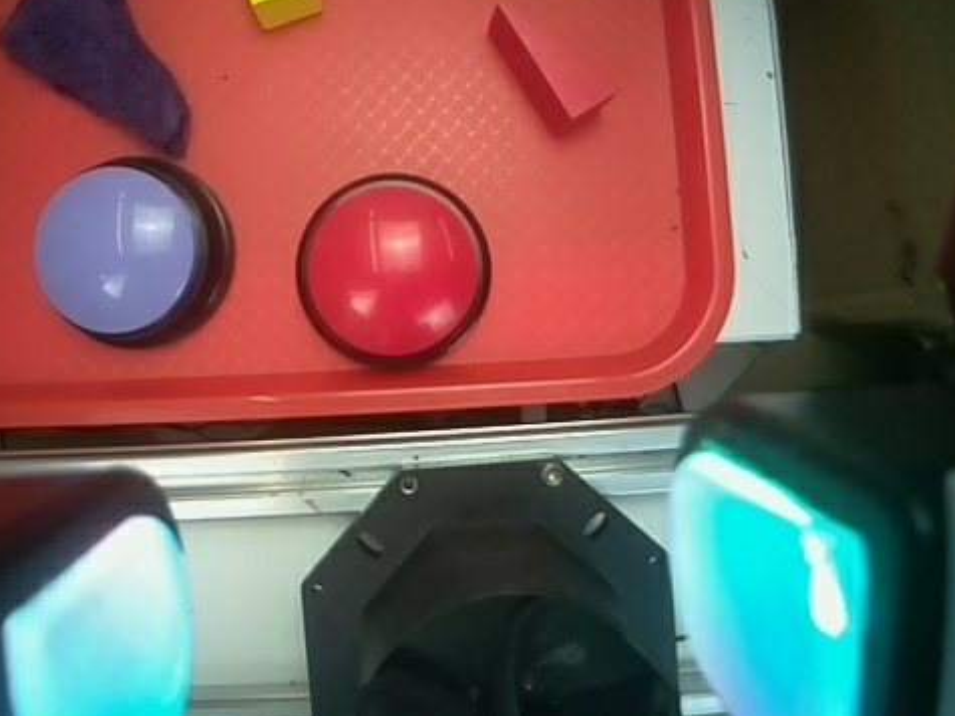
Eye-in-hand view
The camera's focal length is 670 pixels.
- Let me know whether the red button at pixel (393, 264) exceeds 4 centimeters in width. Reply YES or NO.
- YES.
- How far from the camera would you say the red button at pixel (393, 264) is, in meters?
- Its depth is about 0.279 meters.
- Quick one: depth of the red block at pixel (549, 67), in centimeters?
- 29.5 centimeters from the camera.
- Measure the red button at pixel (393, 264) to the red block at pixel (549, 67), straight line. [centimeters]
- They're about 11.3 centimeters apart.
